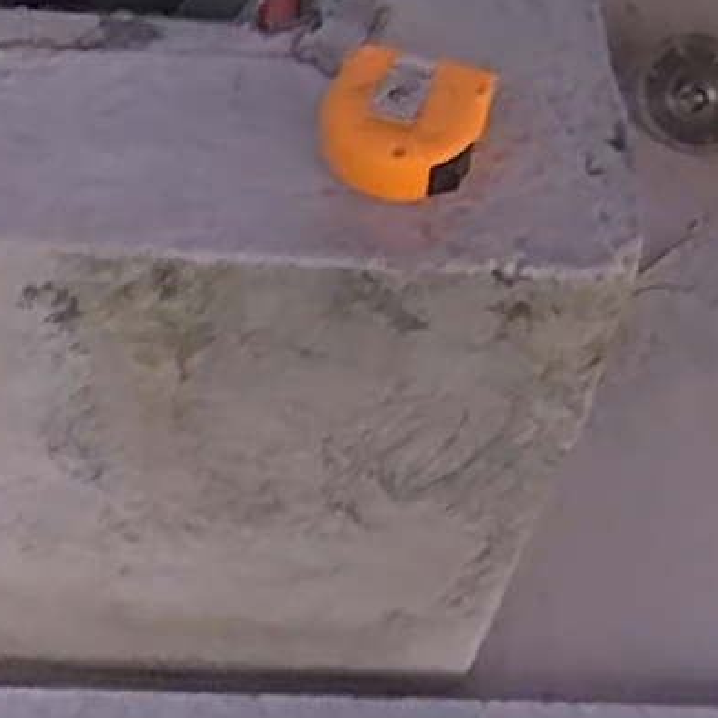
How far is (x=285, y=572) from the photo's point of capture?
2.136 ft

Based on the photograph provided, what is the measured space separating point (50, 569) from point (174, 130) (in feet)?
0.888

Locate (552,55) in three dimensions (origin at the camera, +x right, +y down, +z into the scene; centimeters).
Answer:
(8.0, -12.5, 51.7)

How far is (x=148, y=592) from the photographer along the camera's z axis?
677 millimetres

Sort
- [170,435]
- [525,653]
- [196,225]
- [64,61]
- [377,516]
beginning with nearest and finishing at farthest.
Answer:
[196,225] < [64,61] < [170,435] < [377,516] < [525,653]

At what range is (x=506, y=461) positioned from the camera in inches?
22.18

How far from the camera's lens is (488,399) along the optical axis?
0.521 m

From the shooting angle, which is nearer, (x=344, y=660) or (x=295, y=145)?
(x=295, y=145)

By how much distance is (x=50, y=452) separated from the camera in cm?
55.0

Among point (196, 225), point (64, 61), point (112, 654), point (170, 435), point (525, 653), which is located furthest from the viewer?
point (525, 653)

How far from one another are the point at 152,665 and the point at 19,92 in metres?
0.388

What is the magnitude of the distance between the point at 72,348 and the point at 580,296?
0.196 meters

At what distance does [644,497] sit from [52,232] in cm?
57.3

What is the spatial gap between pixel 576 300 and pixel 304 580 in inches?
9.98

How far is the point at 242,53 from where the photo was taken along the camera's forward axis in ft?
1.641

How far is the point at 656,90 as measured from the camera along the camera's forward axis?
3.538 feet

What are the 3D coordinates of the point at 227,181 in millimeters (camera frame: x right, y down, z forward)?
(-49, -66, 467)

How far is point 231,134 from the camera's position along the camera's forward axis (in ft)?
1.570

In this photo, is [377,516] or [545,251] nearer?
[545,251]

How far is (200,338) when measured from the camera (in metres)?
0.484

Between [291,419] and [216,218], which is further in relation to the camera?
[291,419]

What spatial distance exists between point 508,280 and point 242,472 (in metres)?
0.169

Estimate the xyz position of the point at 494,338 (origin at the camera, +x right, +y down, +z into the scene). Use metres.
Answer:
(0.052, -0.008, 0.490)
